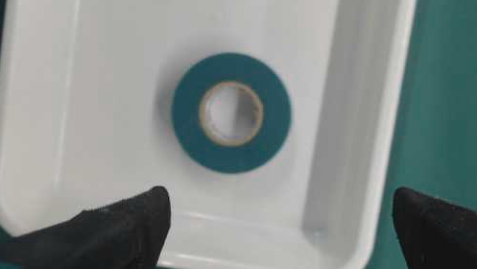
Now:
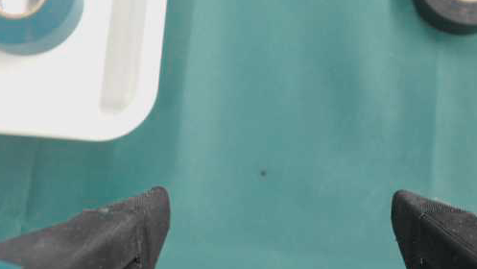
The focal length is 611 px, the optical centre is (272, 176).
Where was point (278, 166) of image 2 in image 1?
out of view
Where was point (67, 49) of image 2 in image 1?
[273, 167]
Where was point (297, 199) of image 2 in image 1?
out of view
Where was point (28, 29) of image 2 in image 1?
[241, 159]
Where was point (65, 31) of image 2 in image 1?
[275, 156]
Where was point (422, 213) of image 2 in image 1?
on the gripper
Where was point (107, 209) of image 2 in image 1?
on the gripper
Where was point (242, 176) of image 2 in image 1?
out of view
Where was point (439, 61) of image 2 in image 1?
out of view
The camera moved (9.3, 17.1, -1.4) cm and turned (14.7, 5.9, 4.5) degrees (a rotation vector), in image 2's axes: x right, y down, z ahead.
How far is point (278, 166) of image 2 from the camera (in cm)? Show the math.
Same point in image 1: out of view, so can't triangulate
Depth by eye ≈ 37.7 cm
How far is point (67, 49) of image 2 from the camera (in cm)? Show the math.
Same point in image 1: (273, 167)
Lens distortion: small
With the camera's turn undone = (273, 167) rotated by (-14.7, -5.9, -4.5) degrees = (214, 330)
Shift in y = 330 − 49 = 281 px
Pixels from centre = 330 − 176 = 154 px
Depth = (focal length × move down − pixels from centre × move ahead) ÷ shift = (611 × 17.1 − 154 × (-1.4)) ÷ 281 = (10448.1 − (-215.6)) ÷ 281 = 10663.7 ÷ 281 = 37.9 cm
